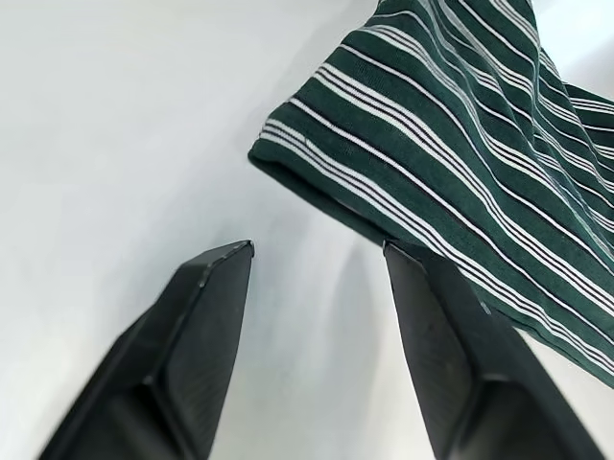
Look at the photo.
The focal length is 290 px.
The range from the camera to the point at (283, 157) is 4.6 inches.
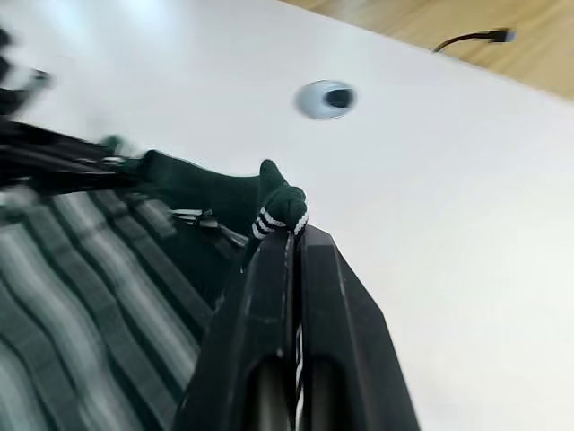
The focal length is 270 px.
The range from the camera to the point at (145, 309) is 7.2 inches.
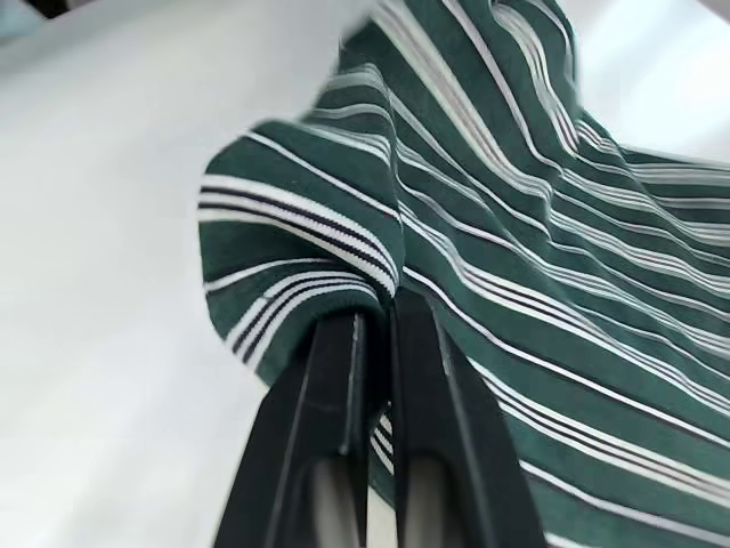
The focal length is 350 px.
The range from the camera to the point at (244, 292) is 3.2 inches.
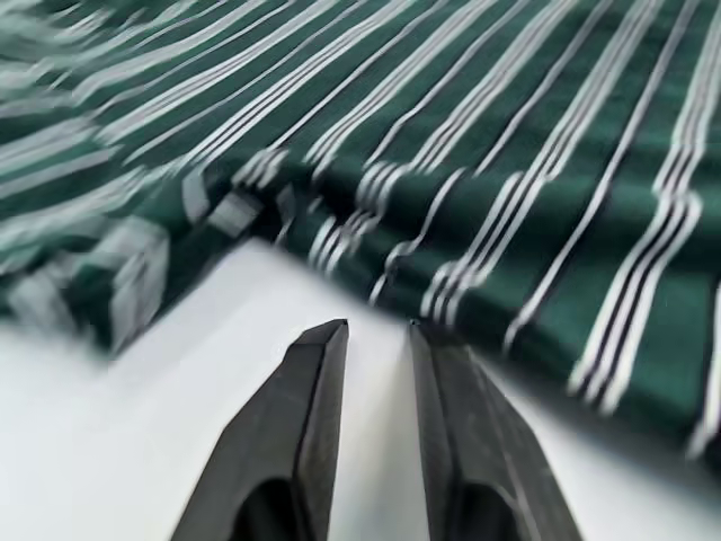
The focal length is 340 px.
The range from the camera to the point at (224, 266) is 5.2 inches.
